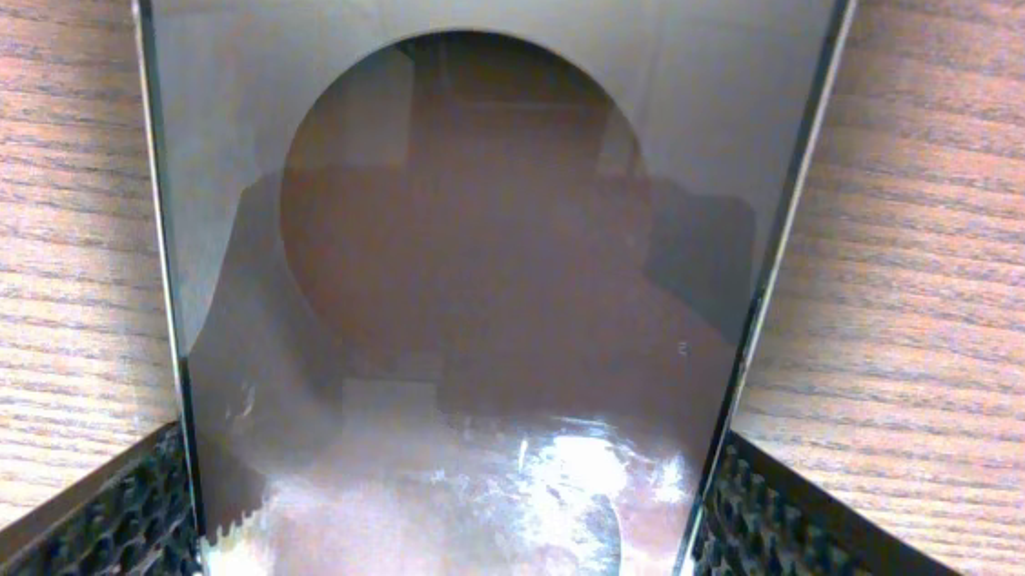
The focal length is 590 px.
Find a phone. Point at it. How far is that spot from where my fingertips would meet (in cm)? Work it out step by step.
Where the fingertips would meet: pixel (457, 457), depth ≈ 9.5 cm
Phone: pixel (485, 112), depth ≈ 7.4 cm
Forward = object depth - fingertip depth = 7.4 - 9.5 = -2.1 cm
Right of the fingertips ≈ 0.4 cm
Down from the fingertips ≈ -5.1 cm
Distance = √(forward² + right² + down²) = √((-2.1)² + 0.4² + (-5.1)²) = 5.5 cm
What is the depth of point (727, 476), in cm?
8.0
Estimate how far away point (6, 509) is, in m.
0.103
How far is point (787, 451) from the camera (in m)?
0.095
